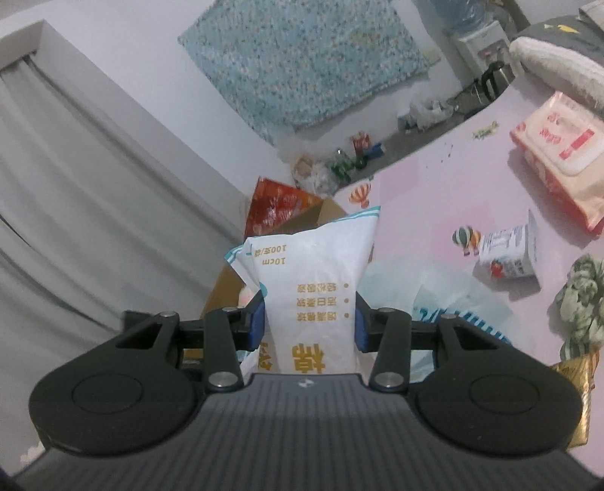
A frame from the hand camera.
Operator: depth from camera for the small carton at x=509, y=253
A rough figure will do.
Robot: 23cm
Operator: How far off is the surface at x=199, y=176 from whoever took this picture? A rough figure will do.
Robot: 173cm
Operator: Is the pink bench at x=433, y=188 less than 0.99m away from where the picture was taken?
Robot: yes
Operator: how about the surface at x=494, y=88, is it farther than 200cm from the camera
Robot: no
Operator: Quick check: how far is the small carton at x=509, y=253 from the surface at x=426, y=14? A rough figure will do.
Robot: 166cm
